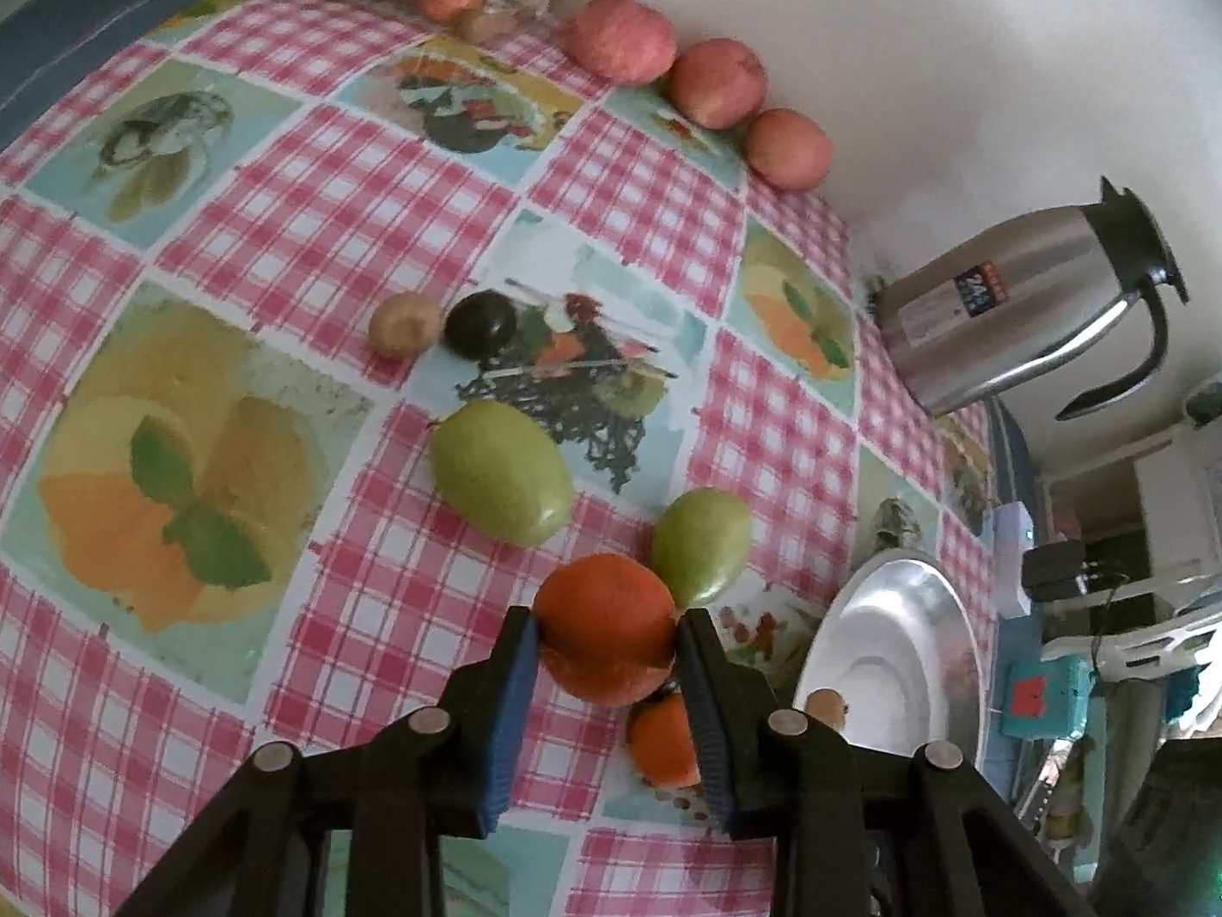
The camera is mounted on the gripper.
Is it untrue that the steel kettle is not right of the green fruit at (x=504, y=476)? yes
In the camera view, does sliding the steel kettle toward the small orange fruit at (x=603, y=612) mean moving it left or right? left
